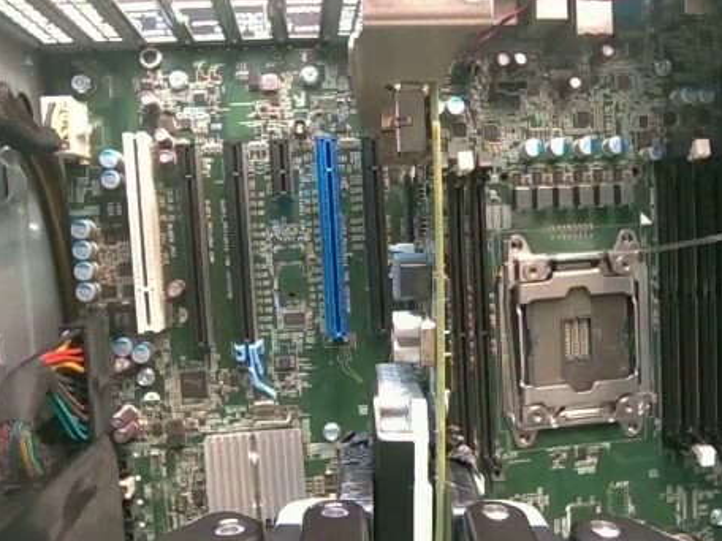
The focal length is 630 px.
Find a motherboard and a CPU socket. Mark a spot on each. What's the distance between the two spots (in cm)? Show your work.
Motherboard: at (250, 245), depth ≈ 28.5 cm
CPU socket: at (573, 306), depth ≈ 30.0 cm
Gap across the image ≈ 15.5 cm
Depth gap = 30.0 - 28.5 = 1.5 cm
Distance = √(gap across the image² + depth gap²) = √(15.5² + 1.5²) = 15.6 cm
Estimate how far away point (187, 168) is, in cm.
27.5
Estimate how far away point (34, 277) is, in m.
0.254
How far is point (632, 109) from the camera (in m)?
0.300
